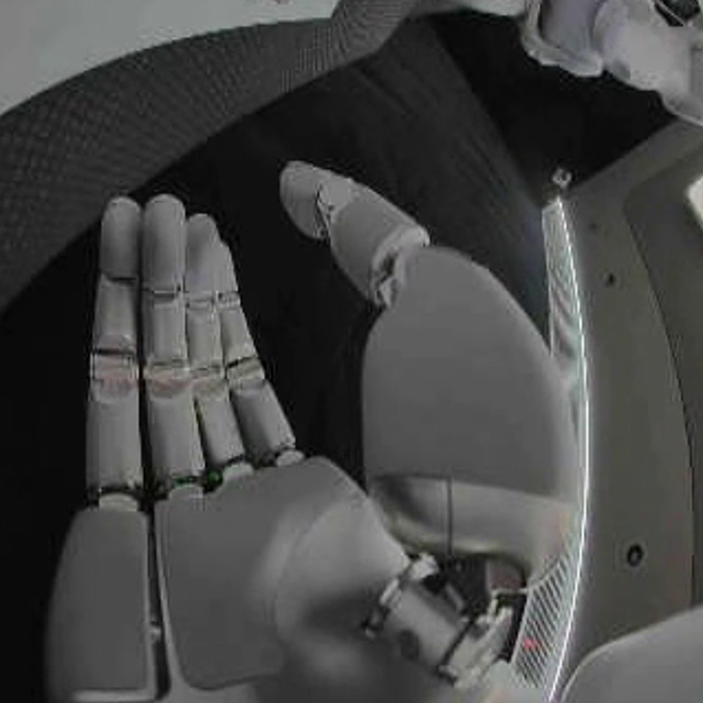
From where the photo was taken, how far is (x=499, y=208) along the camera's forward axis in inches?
65.91

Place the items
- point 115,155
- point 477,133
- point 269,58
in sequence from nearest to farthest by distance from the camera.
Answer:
point 115,155 → point 269,58 → point 477,133

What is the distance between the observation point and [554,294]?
204.0 cm

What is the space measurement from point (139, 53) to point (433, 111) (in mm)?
1626

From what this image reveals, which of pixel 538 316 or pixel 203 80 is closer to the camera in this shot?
pixel 203 80

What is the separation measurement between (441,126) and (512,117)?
4.015 ft

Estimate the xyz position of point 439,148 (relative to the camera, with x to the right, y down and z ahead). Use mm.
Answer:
(464, -781, 1312)

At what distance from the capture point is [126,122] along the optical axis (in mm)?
135

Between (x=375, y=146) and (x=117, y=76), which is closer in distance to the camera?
(x=117, y=76)

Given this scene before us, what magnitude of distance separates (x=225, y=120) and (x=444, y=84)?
186.4 centimetres

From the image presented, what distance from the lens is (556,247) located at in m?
2.20

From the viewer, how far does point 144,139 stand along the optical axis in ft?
0.54

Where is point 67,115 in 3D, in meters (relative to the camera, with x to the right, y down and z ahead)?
(-0.149, -0.096, 0.088)

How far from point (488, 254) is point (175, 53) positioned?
1.56 meters

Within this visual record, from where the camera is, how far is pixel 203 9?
4.52 inches

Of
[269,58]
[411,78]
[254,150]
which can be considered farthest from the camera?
[411,78]

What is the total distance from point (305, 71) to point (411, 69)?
54.90 inches

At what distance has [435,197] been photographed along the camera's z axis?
119.6 cm

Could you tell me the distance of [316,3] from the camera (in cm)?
21.2

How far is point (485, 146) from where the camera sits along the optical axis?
176.1cm

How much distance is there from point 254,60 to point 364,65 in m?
1.15

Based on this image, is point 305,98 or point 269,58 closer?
point 269,58

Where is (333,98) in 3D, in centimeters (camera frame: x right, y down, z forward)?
(-4.2, -72.2, 90.5)
